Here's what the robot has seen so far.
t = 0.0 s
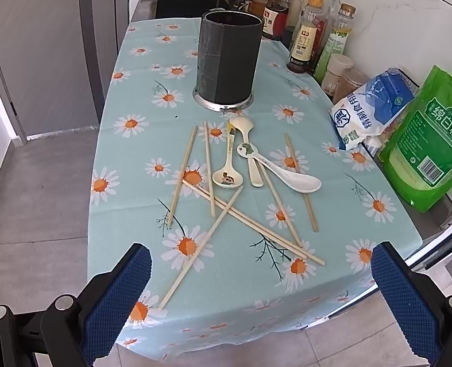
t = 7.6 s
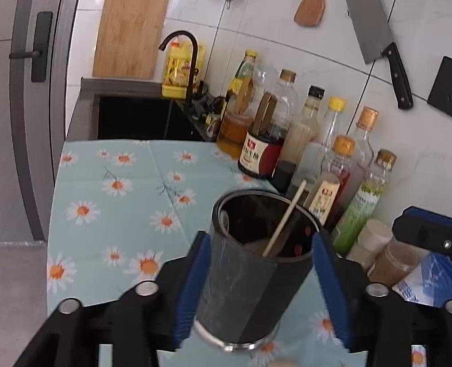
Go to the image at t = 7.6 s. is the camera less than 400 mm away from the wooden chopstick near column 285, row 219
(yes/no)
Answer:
yes
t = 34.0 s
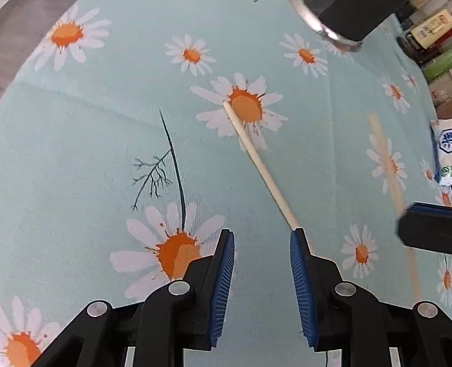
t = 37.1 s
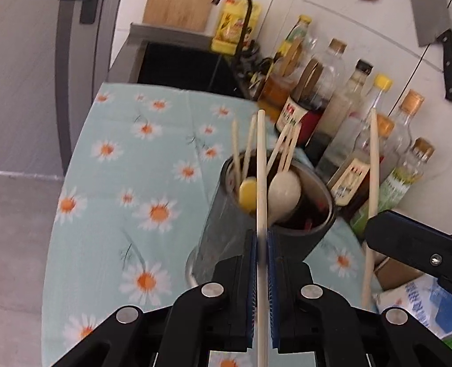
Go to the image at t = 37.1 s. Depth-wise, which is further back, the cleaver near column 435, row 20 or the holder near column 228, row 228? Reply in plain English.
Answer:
The more distant is the cleaver.
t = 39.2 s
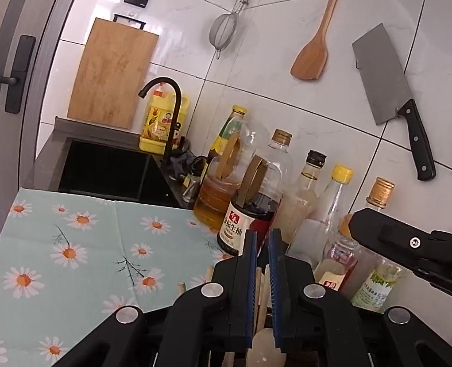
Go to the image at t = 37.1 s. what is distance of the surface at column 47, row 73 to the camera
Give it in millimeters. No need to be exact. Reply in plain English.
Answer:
Looks like 971 mm.
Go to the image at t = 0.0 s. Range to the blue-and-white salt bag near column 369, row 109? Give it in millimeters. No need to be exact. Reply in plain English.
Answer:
It's about 440 mm away.
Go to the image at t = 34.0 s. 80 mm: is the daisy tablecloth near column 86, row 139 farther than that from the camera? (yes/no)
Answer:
yes
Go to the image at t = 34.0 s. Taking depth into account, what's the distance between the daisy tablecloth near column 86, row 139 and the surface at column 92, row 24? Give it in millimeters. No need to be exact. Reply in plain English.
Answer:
They're about 91 mm apart.
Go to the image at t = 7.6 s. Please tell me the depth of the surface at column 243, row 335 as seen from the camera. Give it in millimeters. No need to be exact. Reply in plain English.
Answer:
I'd estimate 266 mm.
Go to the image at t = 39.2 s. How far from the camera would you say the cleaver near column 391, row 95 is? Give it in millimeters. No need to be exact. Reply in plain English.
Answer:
Roughly 361 mm.
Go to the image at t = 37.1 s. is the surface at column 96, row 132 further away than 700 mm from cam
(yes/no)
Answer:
no
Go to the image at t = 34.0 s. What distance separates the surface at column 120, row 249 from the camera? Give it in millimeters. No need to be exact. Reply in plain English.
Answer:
It's about 121 mm away.
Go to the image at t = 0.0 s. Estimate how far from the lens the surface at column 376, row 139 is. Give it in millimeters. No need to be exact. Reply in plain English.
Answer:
Depth: 441 mm.
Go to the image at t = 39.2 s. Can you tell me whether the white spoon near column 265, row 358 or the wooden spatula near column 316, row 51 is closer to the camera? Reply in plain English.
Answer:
Looks like the white spoon.
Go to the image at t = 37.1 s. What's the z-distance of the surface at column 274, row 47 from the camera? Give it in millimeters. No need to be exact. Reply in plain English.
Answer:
It's roughly 897 mm from the lens.
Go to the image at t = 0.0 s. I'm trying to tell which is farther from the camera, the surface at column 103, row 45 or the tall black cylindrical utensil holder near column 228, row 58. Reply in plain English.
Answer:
The farther one is the surface at column 103, row 45.
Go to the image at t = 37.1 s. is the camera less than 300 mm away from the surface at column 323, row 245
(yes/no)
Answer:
no
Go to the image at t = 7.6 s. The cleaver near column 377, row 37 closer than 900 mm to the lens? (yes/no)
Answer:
yes
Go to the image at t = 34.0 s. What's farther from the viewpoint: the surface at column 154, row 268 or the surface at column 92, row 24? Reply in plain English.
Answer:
That's the surface at column 92, row 24.
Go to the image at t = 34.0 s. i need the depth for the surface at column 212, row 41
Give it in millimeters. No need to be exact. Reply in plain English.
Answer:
The camera is 186 mm from the surface at column 212, row 41.
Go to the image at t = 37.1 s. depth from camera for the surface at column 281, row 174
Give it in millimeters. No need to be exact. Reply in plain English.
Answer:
261 mm from the camera.
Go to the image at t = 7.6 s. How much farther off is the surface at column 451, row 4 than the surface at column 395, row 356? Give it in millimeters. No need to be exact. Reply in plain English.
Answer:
About 211 mm.
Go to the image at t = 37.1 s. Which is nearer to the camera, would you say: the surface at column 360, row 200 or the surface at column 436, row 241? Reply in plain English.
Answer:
The surface at column 436, row 241 is closer to the camera.
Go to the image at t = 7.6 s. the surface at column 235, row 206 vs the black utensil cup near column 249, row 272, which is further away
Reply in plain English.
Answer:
The surface at column 235, row 206, by depth.
